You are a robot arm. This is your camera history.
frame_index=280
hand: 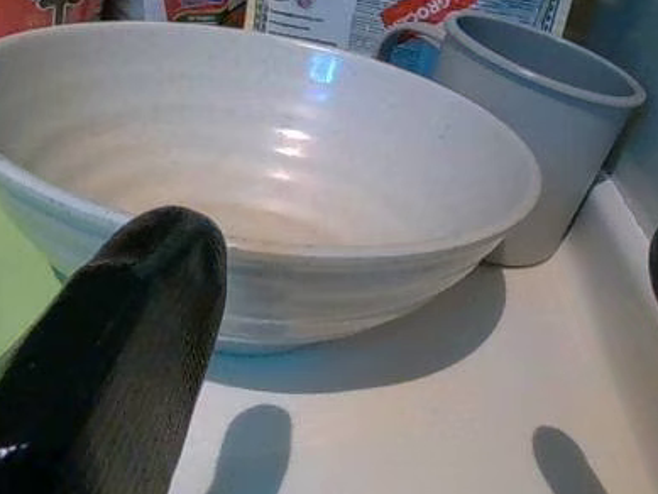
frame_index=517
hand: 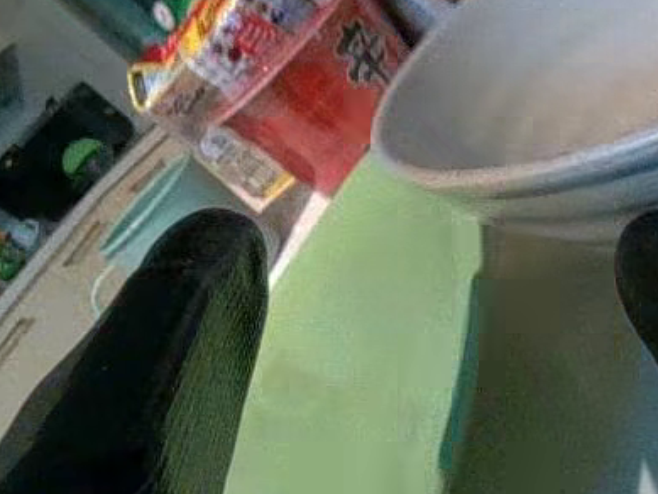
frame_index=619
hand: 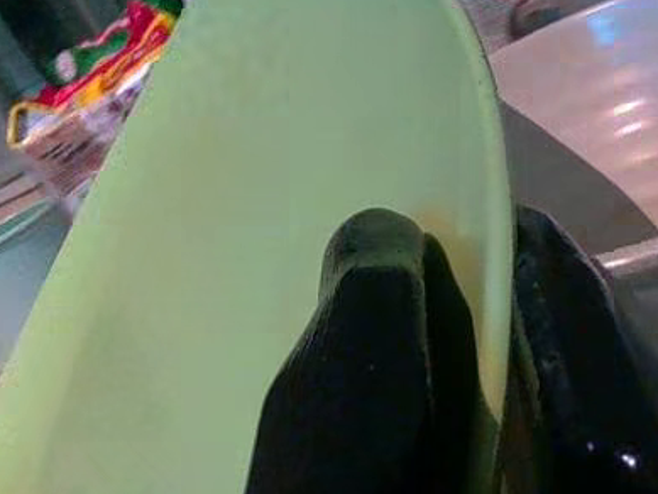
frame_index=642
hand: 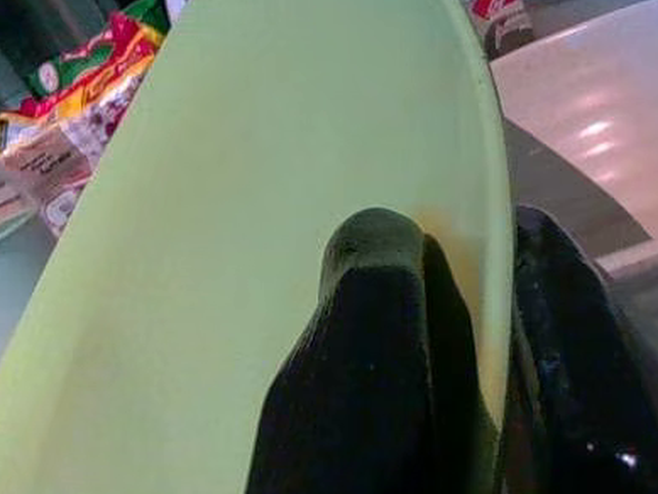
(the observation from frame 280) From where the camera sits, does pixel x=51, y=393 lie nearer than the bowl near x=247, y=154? yes
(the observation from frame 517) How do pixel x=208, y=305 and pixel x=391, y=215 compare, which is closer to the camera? Pretty sure it's pixel x=208, y=305.
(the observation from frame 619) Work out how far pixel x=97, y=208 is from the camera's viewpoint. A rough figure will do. It's roughly 27cm from the lens.
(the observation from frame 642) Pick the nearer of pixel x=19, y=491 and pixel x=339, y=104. That's pixel x=339, y=104.
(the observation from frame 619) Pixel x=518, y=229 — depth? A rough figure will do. Maybe 8cm.
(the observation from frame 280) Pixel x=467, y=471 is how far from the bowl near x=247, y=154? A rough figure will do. Around 14cm.
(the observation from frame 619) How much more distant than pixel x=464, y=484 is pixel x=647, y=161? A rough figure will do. Around 16cm deeper.
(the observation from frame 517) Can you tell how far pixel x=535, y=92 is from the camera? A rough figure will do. Looks like 21cm.
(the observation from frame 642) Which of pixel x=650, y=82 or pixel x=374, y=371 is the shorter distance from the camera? Looks like pixel x=374, y=371.
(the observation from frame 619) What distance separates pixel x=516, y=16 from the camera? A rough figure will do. About 30cm from the camera.
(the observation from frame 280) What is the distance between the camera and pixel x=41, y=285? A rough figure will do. That's 20cm.
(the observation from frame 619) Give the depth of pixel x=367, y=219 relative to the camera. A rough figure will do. It's roughly 9cm from the lens.
